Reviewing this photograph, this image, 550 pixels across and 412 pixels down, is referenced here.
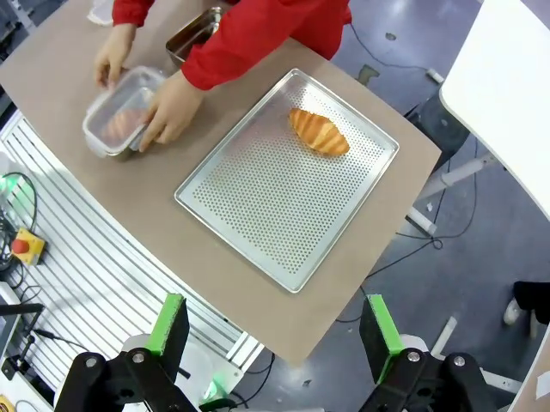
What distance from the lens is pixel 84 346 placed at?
0.638 metres

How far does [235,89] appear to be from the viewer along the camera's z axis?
660 mm

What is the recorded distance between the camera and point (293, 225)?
60.9 cm

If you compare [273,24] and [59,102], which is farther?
[59,102]

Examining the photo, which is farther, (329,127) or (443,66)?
(443,66)

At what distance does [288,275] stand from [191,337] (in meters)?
0.289

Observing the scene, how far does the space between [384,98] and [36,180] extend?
1.818 metres

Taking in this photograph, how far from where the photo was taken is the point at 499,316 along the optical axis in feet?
5.044

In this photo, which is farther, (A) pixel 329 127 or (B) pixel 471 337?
(B) pixel 471 337

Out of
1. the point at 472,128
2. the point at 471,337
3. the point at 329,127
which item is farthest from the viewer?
the point at 471,337

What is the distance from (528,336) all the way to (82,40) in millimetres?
2815

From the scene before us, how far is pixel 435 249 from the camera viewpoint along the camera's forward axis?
5.185 feet

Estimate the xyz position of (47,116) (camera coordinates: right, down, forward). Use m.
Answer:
(-0.570, -0.239, 0.600)

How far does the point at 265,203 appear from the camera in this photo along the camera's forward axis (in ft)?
2.010

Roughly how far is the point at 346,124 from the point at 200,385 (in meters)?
0.674

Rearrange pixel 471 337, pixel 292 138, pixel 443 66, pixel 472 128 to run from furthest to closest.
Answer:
1. pixel 443 66
2. pixel 471 337
3. pixel 472 128
4. pixel 292 138

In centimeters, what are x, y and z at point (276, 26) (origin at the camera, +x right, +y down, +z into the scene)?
(0.0, -30.4, 44.6)

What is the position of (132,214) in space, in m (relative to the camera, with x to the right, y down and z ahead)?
(-0.288, 0.004, 0.582)

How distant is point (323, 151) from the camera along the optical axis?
631mm

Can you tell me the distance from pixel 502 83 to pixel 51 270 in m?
1.479

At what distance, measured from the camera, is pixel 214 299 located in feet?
1.862

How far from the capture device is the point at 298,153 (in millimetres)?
642

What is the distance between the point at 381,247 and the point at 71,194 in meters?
0.779
